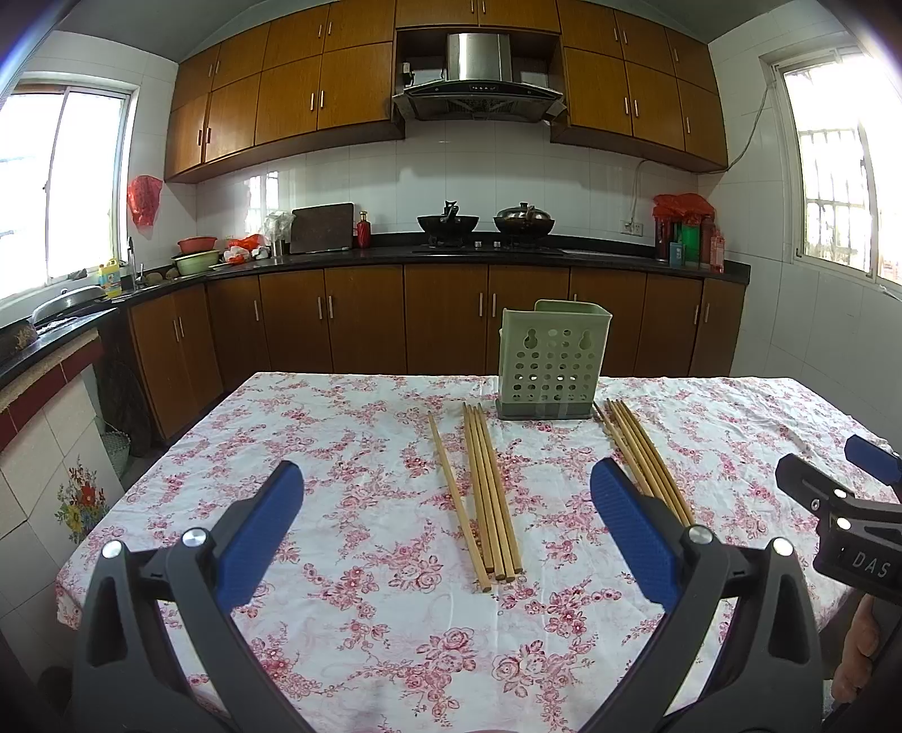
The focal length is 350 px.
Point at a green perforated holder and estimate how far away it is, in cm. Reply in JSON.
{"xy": [549, 360], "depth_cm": 40.2}
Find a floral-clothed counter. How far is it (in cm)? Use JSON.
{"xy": [350, 440], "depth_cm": 38.2}
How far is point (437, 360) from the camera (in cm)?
163.8
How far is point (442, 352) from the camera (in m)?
1.623
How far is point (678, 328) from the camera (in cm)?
152.5
